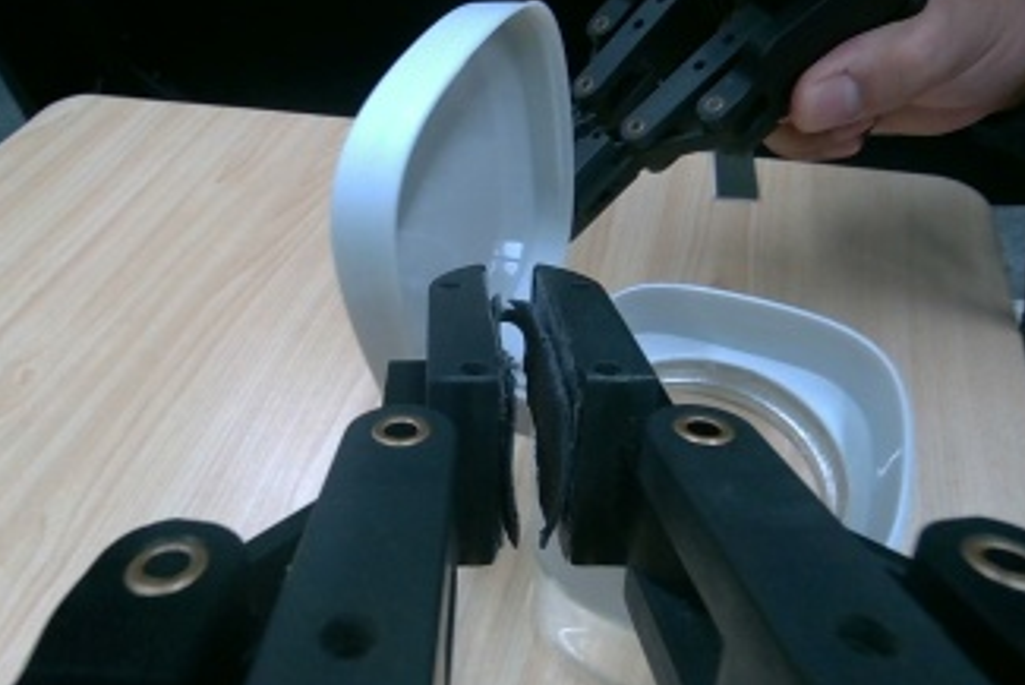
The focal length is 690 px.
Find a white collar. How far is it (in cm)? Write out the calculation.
Location: (802, 348)
Endpoints: (655, 284), (913, 472)
Span in the image = sqrt((913 - 655)^2 + (472 - 284)^2) = 319 px
True span ≈ 12.3 cm
Depth = focal length * true span / span in the image = 690 * 12.3 / 319 = 26.6 cm
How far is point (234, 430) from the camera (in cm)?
29.1
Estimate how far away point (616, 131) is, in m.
0.210
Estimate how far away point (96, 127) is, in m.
0.477
